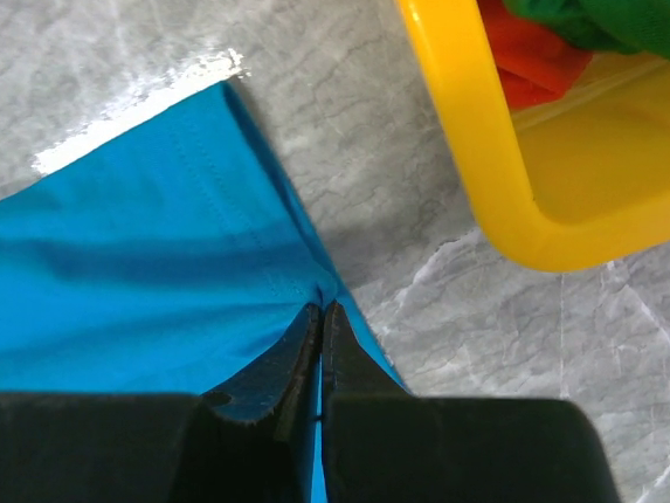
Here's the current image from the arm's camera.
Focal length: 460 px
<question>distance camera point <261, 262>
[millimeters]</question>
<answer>It's 168 mm away.</answer>
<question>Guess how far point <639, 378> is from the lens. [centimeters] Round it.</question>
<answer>Its depth is about 18 cm.</answer>
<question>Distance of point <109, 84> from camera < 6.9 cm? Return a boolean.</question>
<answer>false</answer>
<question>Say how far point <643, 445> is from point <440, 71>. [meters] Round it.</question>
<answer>Best guess: 0.21 m.</answer>
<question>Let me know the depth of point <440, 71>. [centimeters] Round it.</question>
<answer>It's about 8 cm away.</answer>
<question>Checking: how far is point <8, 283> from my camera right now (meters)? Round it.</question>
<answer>0.17 m or so.</answer>
